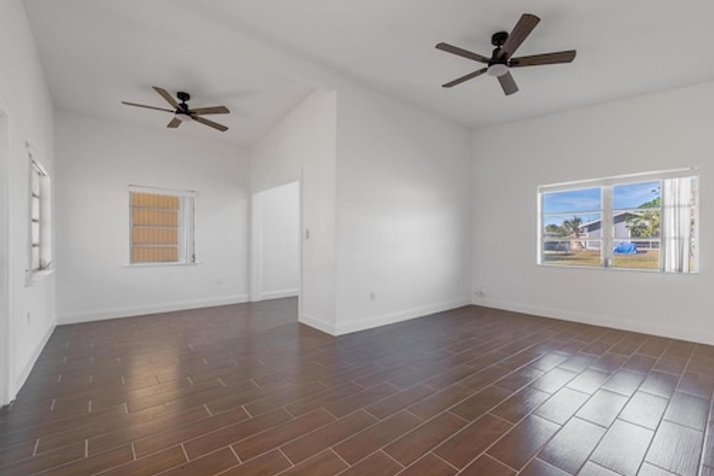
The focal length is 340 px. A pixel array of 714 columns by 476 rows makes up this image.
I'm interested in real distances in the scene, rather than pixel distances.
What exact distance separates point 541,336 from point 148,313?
231 inches

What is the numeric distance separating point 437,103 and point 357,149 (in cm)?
150

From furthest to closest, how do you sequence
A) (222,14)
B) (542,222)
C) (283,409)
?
(542,222)
(222,14)
(283,409)

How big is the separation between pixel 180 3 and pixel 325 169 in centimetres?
209

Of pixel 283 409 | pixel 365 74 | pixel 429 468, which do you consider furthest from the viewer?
pixel 365 74

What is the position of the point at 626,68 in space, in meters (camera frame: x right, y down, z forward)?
(2.96, -1.85, 3.50)

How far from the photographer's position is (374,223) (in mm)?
4654

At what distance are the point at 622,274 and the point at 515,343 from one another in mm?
1907

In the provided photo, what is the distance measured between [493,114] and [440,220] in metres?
1.83

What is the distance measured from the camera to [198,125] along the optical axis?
18.9 feet

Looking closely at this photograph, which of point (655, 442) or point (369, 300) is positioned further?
point (369, 300)

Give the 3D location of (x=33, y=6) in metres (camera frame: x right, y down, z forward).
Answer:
(-2.64, -1.91, 3.14)

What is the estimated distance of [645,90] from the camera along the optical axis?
12.9 ft

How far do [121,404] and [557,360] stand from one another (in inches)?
147

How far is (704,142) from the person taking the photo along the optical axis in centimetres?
363

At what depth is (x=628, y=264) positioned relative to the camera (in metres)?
4.32

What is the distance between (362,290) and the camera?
454 cm

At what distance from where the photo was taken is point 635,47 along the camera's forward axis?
122 inches

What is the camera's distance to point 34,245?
14.2 feet

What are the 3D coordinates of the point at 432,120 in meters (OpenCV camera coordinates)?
(1.23, -1.87, 5.39)

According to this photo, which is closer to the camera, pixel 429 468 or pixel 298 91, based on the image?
pixel 429 468

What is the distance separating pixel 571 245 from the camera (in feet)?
15.9
